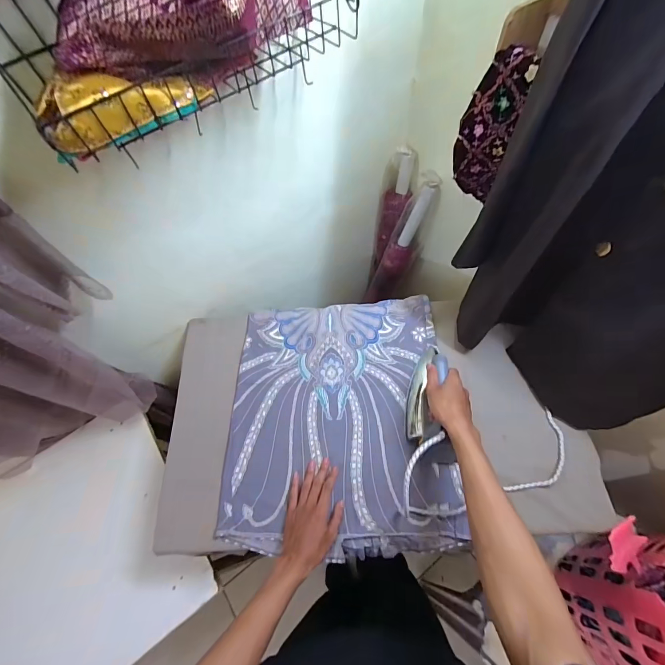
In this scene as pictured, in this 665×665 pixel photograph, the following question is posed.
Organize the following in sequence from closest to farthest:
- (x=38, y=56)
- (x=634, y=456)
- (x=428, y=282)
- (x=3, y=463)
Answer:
1. (x=38, y=56)
2. (x=3, y=463)
3. (x=634, y=456)
4. (x=428, y=282)

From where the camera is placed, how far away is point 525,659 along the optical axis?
29.0 cm

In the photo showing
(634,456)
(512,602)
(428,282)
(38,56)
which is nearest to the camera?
(512,602)

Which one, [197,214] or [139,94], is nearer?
[139,94]

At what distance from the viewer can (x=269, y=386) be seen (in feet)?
2.32

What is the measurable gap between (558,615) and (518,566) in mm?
47

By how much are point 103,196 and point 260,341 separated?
1.256ft

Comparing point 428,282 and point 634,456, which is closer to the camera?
point 634,456

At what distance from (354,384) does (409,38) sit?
0.67 m

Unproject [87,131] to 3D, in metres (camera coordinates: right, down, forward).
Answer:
(-0.262, -0.215, 0.359)

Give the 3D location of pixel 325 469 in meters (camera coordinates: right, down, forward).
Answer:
(-0.013, 0.249, 0.612)

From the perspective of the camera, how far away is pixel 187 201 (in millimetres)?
613

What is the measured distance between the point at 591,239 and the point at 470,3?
50.2 cm

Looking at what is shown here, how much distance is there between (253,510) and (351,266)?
0.72m

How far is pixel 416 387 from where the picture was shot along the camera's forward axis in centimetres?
67.2

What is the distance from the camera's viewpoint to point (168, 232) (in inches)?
24.94

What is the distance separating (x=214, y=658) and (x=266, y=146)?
74.7cm

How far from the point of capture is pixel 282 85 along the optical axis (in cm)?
54.8

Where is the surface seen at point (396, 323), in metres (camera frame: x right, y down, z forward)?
(0.143, -0.020, 0.752)

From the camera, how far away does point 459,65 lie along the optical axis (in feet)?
2.26

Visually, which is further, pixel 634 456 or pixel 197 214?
pixel 634 456

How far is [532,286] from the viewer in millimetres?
594

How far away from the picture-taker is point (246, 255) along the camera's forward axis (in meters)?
0.80
